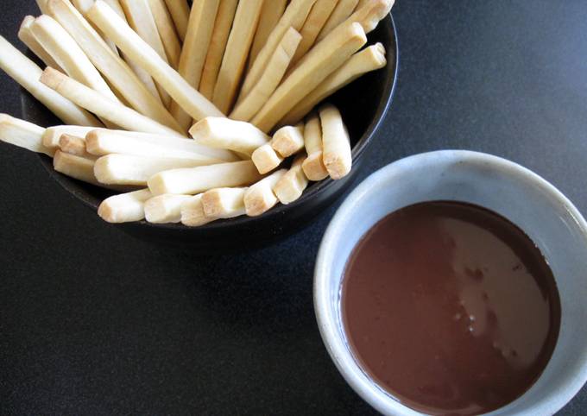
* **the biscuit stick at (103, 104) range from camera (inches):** 13.3
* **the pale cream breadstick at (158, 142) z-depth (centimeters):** 33.9
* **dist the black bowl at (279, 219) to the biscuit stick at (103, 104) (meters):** 0.073
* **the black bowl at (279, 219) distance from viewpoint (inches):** 13.6
